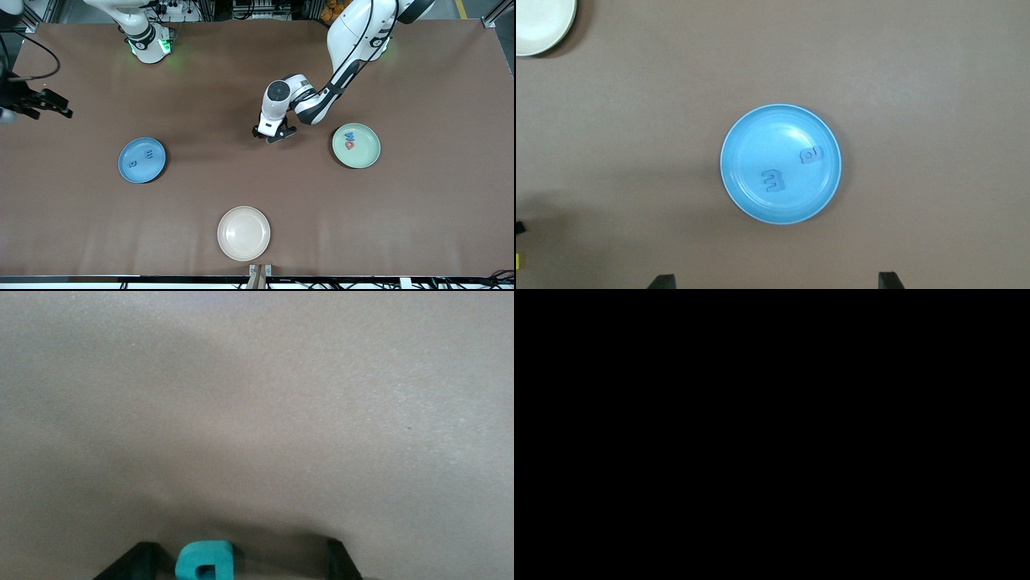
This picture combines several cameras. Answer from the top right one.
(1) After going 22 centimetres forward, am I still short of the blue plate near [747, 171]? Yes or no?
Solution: yes
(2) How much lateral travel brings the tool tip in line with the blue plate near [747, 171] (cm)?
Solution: 7.4 centimetres left
